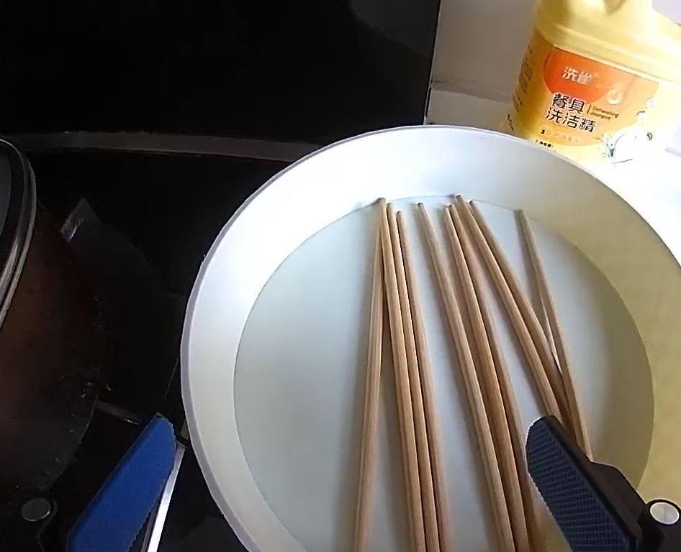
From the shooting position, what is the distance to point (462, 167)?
11.36 inches

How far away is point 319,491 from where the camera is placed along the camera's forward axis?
0.670 feet

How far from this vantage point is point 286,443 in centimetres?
21.8

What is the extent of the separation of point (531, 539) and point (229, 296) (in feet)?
0.69

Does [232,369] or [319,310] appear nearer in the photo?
[232,369]

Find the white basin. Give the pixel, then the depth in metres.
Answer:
(208,318), 0.210 metres

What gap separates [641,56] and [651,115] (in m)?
0.05

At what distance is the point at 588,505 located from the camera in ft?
0.24

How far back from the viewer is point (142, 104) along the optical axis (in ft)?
1.17

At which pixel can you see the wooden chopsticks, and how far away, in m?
(424, 389), 0.233 m

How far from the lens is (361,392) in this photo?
234mm

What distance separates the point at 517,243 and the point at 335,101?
0.17 meters

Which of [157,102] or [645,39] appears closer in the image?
[645,39]

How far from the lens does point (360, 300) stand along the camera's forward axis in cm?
26.5

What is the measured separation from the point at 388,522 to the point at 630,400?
0.17 m

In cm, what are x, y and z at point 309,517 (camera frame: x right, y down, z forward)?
(-1.6, 12.1, 19.7)

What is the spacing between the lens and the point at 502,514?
19.1 cm

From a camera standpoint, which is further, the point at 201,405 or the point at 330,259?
the point at 330,259

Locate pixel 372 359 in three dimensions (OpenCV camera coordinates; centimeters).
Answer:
(1.8, 4.6, 24.3)
